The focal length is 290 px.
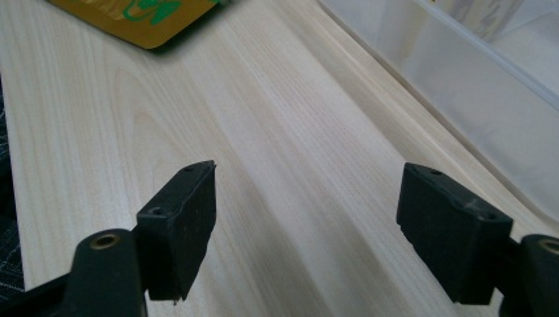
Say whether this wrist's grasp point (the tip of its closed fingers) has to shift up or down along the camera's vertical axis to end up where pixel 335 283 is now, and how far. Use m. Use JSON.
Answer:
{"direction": "down", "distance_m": 0.045}

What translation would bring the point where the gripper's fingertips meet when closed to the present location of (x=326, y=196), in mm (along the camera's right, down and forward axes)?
(13, 11, 23)

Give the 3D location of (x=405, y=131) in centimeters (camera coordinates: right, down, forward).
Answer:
(6.7, -1.4, 15.1)

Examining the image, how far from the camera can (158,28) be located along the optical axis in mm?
195

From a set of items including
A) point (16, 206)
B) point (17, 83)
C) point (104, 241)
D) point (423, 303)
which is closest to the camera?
point (104, 241)

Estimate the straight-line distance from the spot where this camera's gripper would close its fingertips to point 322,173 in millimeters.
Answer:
32

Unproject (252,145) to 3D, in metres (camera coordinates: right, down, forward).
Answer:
(-0.014, -0.007, 0.151)

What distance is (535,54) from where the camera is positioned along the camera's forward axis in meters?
0.173

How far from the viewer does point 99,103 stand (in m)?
0.172

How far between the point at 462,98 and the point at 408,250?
0.073m

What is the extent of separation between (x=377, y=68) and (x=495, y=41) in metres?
0.079

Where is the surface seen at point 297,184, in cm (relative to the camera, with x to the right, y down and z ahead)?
(0.9, 1.3, 13.9)

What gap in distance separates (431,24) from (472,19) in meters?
0.052

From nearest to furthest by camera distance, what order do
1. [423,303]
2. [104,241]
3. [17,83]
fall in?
1. [104,241]
2. [423,303]
3. [17,83]

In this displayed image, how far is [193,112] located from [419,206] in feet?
0.418

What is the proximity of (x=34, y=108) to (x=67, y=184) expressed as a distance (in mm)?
64

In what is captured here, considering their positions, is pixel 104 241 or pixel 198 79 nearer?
pixel 104 241

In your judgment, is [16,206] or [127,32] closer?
[16,206]

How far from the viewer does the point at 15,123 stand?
169 mm

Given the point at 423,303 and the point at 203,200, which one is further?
the point at 423,303

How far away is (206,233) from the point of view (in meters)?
0.085

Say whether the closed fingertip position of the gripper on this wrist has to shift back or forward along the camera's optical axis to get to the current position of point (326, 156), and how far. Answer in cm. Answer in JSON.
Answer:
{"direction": "forward", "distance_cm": 3.4}

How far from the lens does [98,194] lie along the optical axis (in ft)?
0.469

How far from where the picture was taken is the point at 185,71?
0.181 m

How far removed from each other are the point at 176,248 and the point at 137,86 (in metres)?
0.144

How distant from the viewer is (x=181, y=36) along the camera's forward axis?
0.650 ft

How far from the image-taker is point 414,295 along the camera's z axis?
0.114 meters
